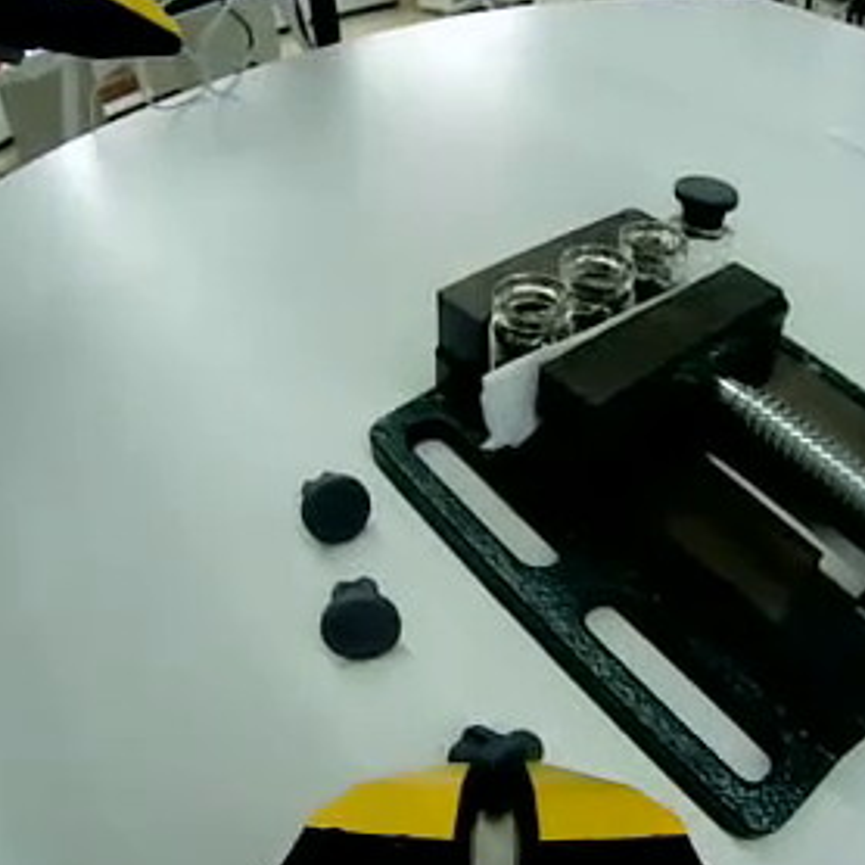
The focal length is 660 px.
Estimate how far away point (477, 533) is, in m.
0.17
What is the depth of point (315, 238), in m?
0.28
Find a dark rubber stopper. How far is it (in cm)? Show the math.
Pixel: (359, 620)
Edge pixels: (360, 580), (360, 658)
Apparent span = 658 - 580 = 78 px
True span ≈ 1.8 cm
Depth = focal length * true span / apparent span = 660 * 1.8 / 78 = 15.2 cm
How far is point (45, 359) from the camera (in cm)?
24.0
